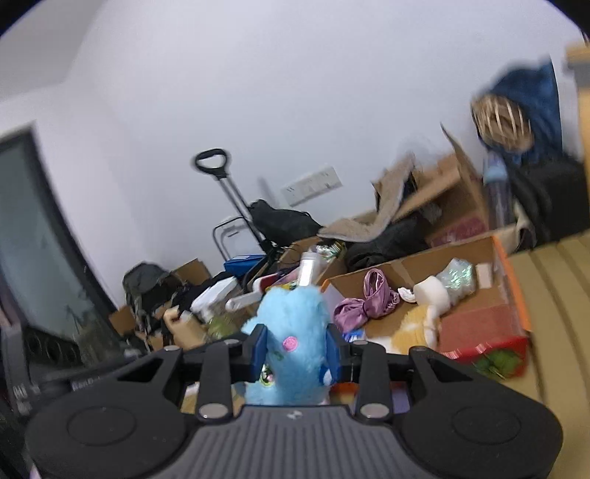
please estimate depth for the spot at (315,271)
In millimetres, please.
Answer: 556
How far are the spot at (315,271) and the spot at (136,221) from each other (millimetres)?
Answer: 1574
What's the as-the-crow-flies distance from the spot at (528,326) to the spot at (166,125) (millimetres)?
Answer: 1552
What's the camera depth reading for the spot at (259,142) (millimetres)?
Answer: 1064
